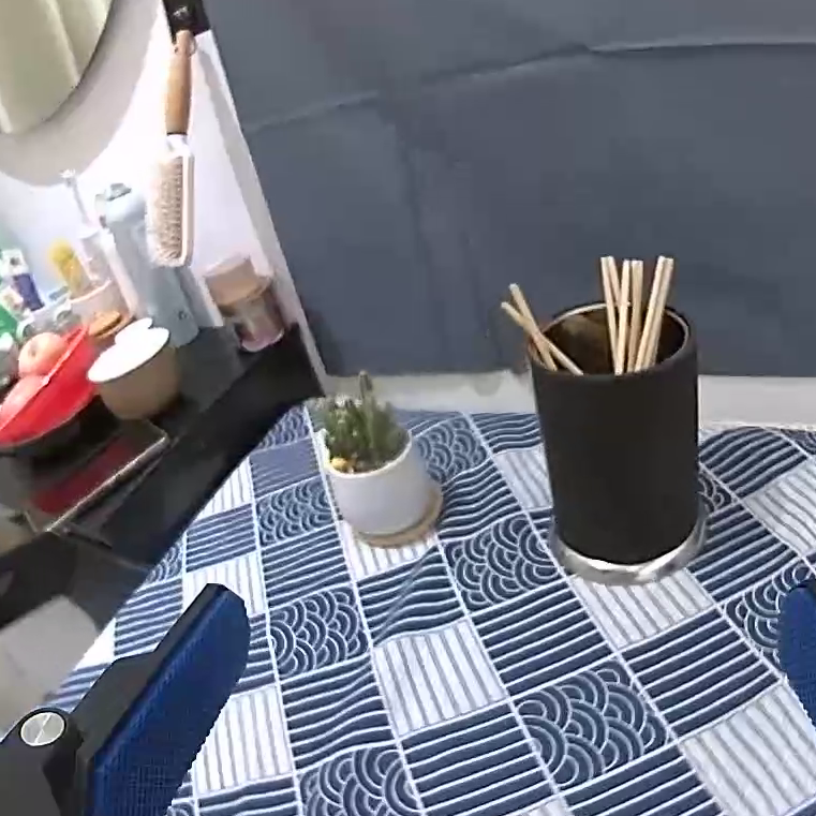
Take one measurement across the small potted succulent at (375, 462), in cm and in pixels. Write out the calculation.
Actual size ≈ 7.1 cm
Edges: (330, 486), (413, 442)
Size in pixels = √((413 − 330)² + (486 − 442)²) = 94 px
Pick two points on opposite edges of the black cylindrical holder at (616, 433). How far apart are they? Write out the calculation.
Actual size ≈ 9.5 cm
Edges: (544, 446), (696, 441)
Size in pixels = √((696 − 544)² + (446 − 441)²) = 152 px
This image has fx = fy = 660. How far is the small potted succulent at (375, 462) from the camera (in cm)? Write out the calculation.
Depth = focal length × actual size / size in pixels = 660 × 7.1 / 94 = 49.9 cm
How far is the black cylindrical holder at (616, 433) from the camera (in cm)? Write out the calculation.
Depth = focal length × actual size / size in pixels = 660 × 9.5 / 152 = 41.2 cm
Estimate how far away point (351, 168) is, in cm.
60.4
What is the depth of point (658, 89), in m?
0.471
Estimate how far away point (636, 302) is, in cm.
42.4
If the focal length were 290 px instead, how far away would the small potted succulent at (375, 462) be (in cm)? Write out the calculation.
Depth = focal length × actual size / size in pixels = 290 × 7.1 / 94 = 21.9 cm
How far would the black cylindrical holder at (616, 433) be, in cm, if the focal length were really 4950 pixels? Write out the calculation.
Depth = focal length × actual size / size in pixels = 4950 × 9.5 / 152 = 309.4 cm
